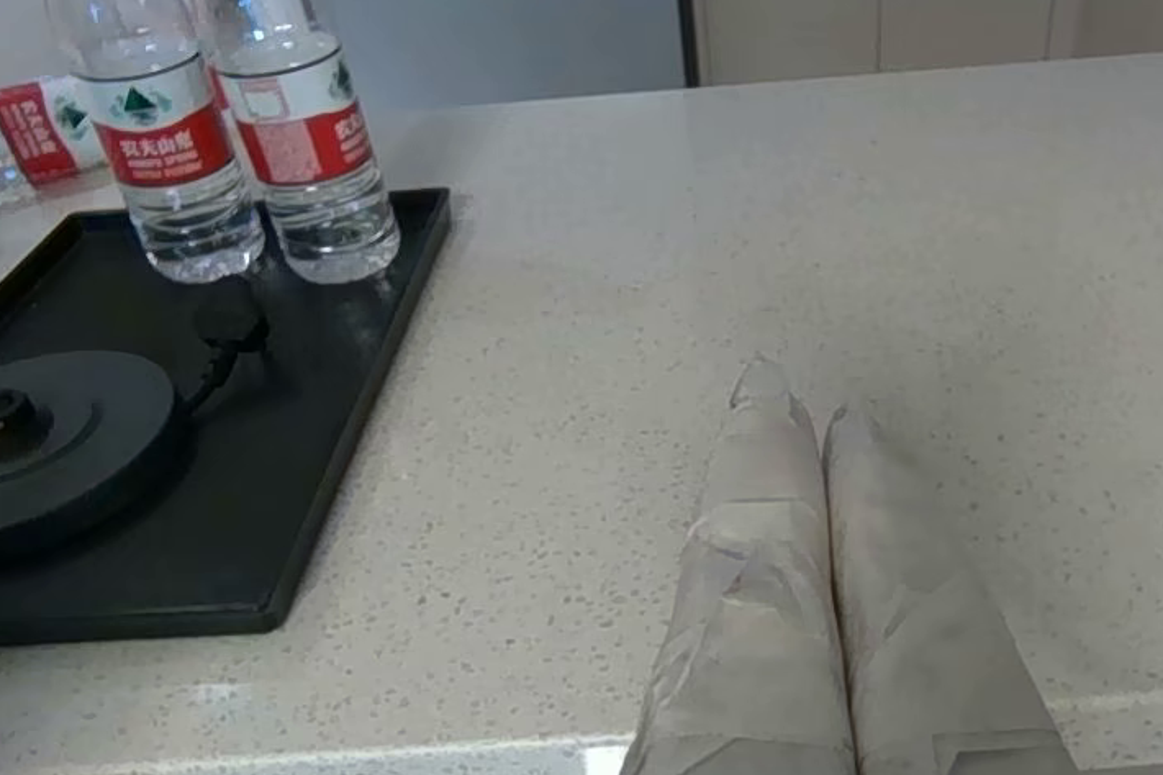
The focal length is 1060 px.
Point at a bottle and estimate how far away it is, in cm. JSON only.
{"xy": [274, 51], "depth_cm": 51.6}
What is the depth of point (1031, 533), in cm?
41.1
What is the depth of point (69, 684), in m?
0.38
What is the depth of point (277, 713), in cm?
36.8
